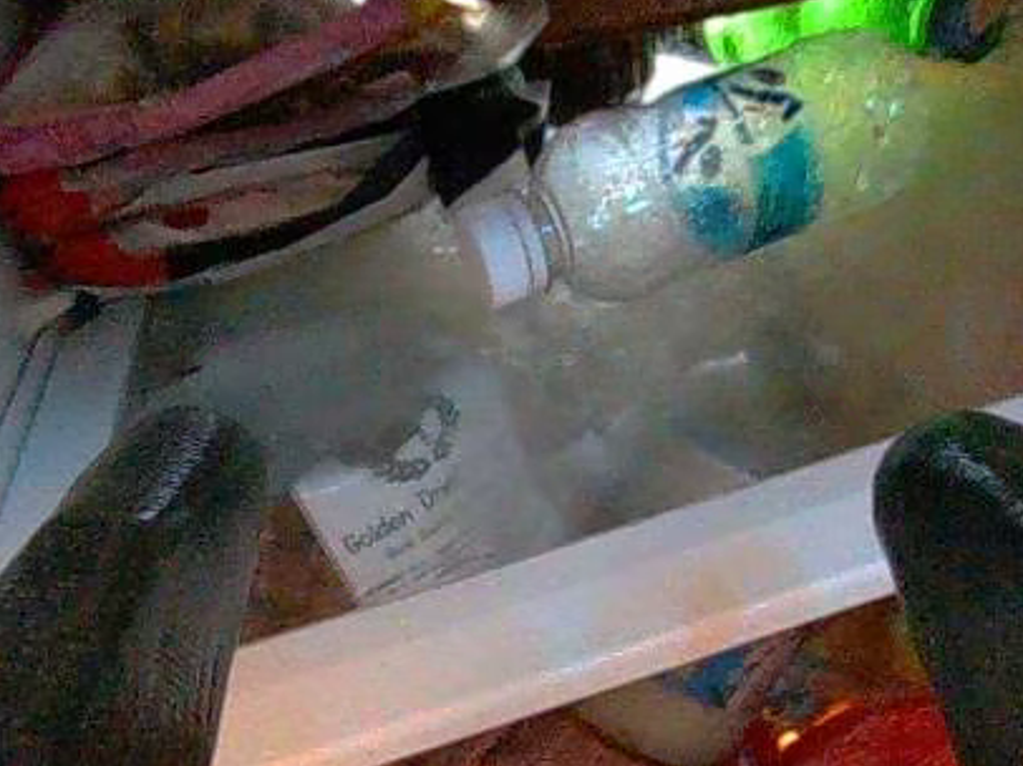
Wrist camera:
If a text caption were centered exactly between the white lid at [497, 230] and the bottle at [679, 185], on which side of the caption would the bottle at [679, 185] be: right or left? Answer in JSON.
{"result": "right"}

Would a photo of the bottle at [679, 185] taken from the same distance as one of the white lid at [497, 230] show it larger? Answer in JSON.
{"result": "yes"}

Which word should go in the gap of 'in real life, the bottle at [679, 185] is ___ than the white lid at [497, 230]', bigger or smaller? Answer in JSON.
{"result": "bigger"}

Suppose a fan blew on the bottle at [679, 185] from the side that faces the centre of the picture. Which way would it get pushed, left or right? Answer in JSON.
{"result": "right"}

